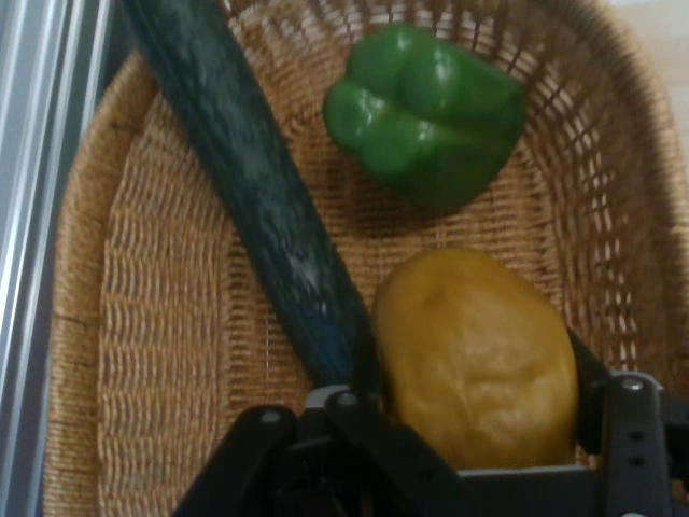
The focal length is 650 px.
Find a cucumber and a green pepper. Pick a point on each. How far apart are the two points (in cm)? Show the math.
Cucumber: at (258, 205), depth: about 26.3 cm
Green pepper: at (426, 113), depth: about 24.9 cm
Difference across the image: about 7.4 cm
Depth difference = 26.3 - 24.9 = 1.4 cm
Total distance = sqrt(difference across the image^2 + depth difference^2) = sqrt(7.4^2 + 1.4^2) = 7.5 cm
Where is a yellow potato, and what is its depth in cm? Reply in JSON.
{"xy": [475, 355], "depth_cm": 15.1}
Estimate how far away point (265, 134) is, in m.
0.268
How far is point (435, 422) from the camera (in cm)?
14.7
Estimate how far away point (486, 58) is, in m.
0.303
